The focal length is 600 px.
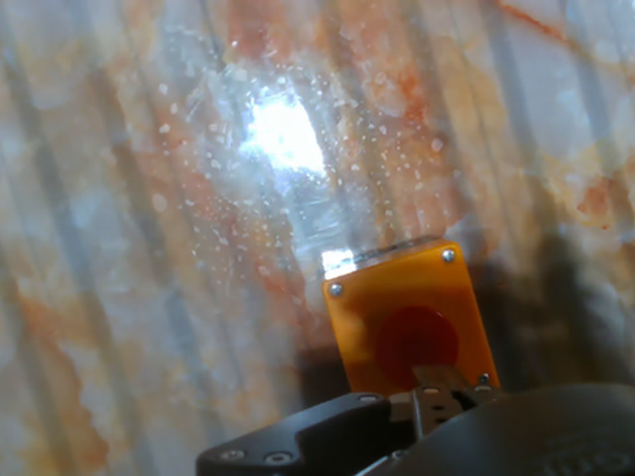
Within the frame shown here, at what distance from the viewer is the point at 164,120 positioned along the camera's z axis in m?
0.350

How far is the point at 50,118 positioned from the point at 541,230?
0.966 ft

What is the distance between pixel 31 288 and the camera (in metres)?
0.356

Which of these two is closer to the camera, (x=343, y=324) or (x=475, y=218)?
(x=343, y=324)

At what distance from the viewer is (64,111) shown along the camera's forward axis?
0.349 m

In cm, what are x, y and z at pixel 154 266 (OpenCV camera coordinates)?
(-9.6, 1.7, 35.5)

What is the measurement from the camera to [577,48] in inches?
13.76

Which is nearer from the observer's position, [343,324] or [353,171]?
[343,324]

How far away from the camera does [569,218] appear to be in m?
0.356

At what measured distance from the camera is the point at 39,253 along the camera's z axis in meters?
0.355

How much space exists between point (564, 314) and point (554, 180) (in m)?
0.081

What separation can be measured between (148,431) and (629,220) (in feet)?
1.033

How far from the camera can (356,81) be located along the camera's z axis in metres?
0.349

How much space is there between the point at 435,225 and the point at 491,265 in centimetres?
4.2

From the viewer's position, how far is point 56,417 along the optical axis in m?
0.361

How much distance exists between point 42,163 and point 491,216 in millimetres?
264

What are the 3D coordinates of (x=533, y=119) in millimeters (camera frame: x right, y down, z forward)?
(128, -70, 352)

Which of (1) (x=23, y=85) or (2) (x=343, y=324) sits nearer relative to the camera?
(2) (x=343, y=324)

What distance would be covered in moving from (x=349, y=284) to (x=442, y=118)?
0.408ft

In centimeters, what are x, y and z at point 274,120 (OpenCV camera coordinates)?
(-2.5, -6.8, 35.1)

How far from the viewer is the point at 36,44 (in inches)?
13.65
